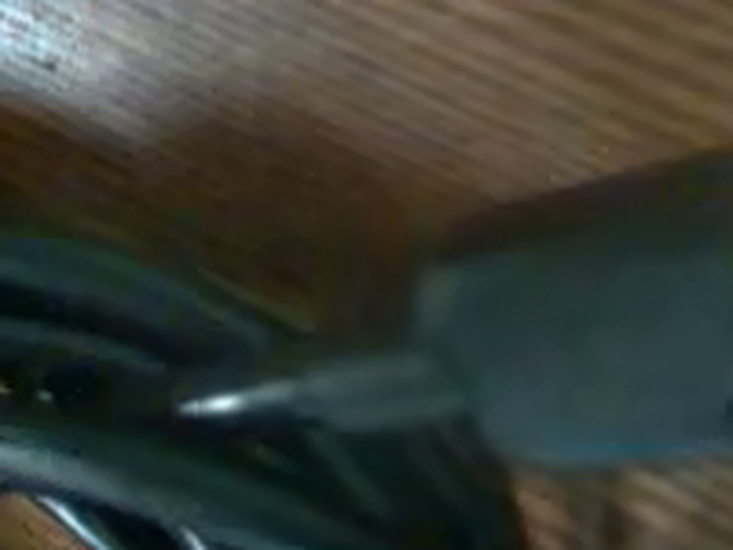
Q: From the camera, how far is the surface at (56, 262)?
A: 8.4cm
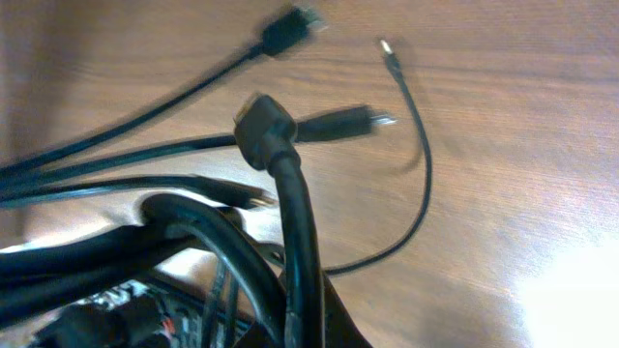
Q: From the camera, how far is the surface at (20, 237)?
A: 78.2cm
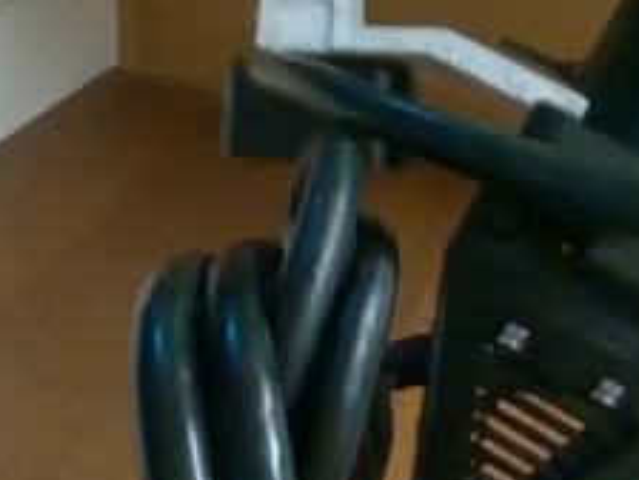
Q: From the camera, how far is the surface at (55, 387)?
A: 59.4cm
